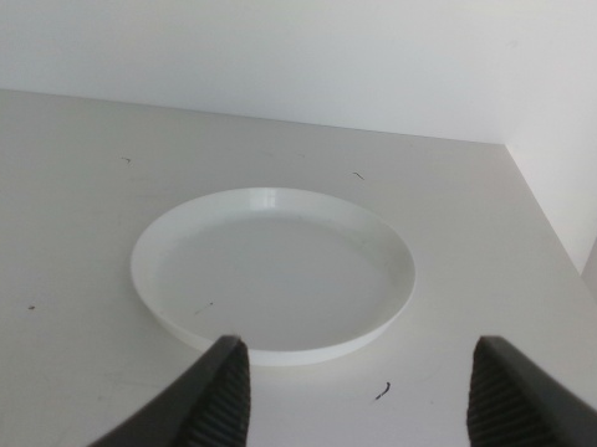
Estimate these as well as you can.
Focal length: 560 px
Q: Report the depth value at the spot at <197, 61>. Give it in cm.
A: Approx. 61.3 cm.
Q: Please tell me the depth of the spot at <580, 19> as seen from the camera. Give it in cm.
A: Approx. 54.9 cm.
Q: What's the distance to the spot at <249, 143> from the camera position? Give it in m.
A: Approx. 0.579 m.
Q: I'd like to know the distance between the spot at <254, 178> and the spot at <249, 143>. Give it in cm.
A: Approx. 7.5 cm.
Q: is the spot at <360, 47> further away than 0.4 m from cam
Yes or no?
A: Yes.
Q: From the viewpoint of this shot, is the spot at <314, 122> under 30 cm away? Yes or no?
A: No.
